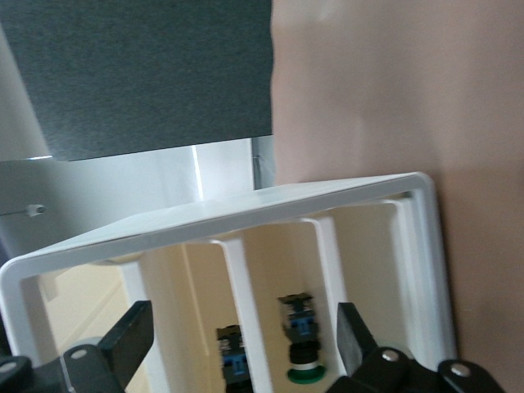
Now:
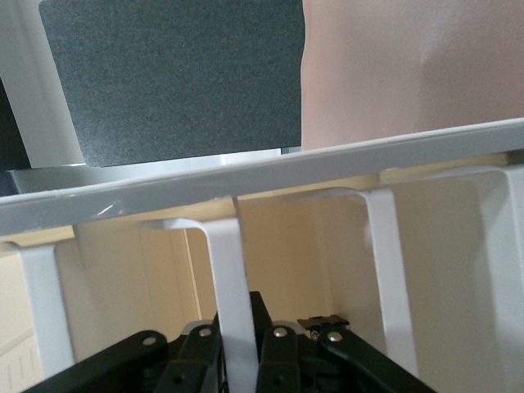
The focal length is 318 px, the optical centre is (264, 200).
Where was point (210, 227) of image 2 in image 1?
[227, 243]
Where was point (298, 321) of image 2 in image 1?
[277, 298]
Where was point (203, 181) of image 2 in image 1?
[224, 221]
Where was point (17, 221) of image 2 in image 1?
[120, 250]
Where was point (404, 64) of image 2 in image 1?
[349, 109]
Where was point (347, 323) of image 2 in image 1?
[312, 297]
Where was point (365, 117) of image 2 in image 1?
[323, 140]
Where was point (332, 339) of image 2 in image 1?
on the gripper
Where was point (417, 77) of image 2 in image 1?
[357, 121]
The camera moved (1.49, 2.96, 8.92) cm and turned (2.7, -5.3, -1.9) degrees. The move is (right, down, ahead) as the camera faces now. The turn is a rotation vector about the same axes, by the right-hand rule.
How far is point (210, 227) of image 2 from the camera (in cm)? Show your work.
Match in image 1: (227, 243)
Lens distortion: small
Corrected for the turn = (227, 243) rotated by (-2.7, 5.3, 1.9) degrees = (255, 257)
Shift in x = 255 − 210 = 45 px
Pixels from centre = 255 − 264 = -9 px
Depth = (focal length × move right − pixels from centre × move ahead) ÷ shift = (318 × 1.49 − (-9) × 8.92) ÷ 45 = (473.82 − (-80.28)) ÷ 45 = 554.1 ÷ 45 = 12.3 cm
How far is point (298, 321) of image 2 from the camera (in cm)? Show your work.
Match in image 1: (277, 298)
Lens distortion: small
Corrected for the turn = (277, 298) rotated by (-2.7, 5.3, 1.9) degrees = (304, 316)
Shift in x = 304 − 298 = 6 px, too small to triangulate
Depth ≈ 23.3 cm
